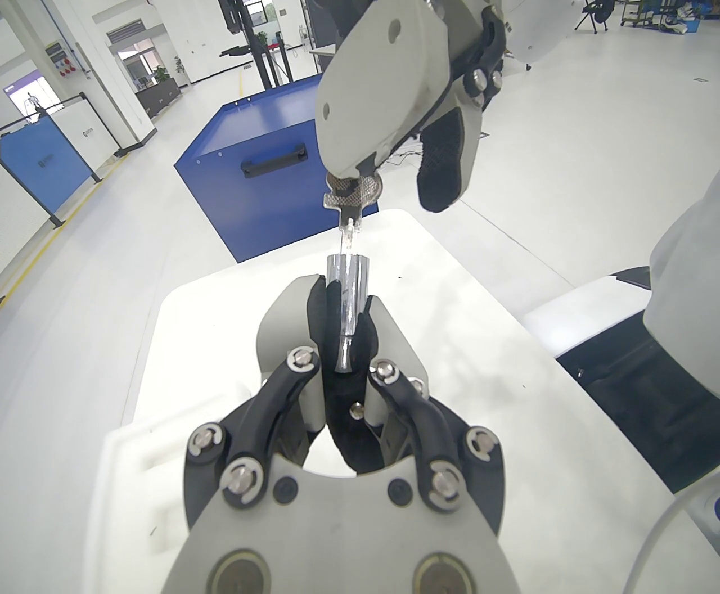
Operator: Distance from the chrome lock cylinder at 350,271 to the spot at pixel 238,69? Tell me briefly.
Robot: ~8.03 m
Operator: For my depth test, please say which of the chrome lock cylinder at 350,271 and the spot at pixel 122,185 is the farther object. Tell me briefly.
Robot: Probably the spot at pixel 122,185.
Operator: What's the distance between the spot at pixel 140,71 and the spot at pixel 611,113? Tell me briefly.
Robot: 7.60 m
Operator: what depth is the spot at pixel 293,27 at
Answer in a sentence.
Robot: It's 4.45 m away.
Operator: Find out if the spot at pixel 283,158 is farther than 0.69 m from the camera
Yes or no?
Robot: no
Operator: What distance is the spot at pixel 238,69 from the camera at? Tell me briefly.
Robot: Estimated at 5.75 m.
